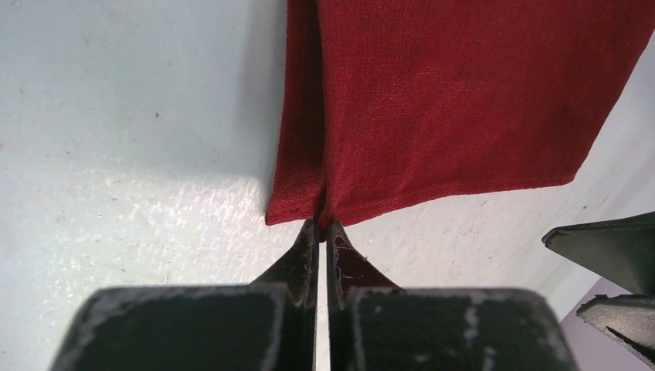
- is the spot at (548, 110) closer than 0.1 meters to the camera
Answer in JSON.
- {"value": false}
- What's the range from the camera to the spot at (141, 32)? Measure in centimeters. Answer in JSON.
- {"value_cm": 10.4}
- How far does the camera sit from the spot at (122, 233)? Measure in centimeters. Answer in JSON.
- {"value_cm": 13.4}
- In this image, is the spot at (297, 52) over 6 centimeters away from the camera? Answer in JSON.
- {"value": true}
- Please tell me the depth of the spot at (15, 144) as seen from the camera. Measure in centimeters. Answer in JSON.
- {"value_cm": 10.3}
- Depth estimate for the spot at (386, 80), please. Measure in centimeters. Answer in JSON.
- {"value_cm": 14.9}
